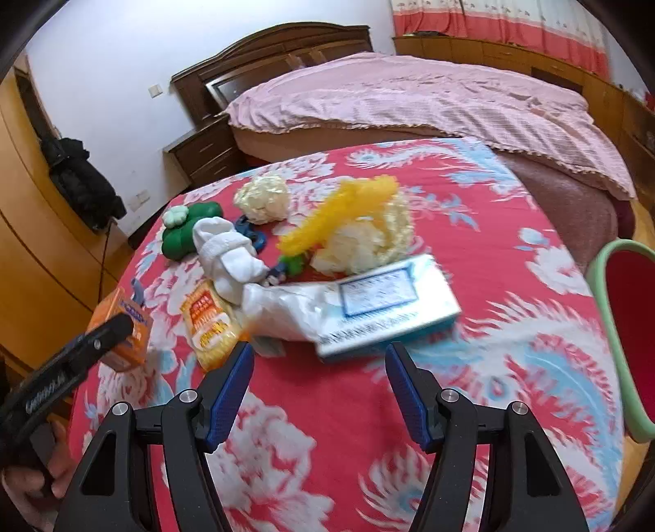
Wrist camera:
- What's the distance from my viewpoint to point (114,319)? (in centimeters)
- Looks like 13.3 centimeters.
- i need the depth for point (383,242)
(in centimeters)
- 16.5 centimeters.
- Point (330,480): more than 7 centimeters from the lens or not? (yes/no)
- Yes
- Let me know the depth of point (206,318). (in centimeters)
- Point (206,318) sits about 17.9 centimeters away.
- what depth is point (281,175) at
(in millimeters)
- Around 339 millimeters.
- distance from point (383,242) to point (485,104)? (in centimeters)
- About 70.8 centimeters.
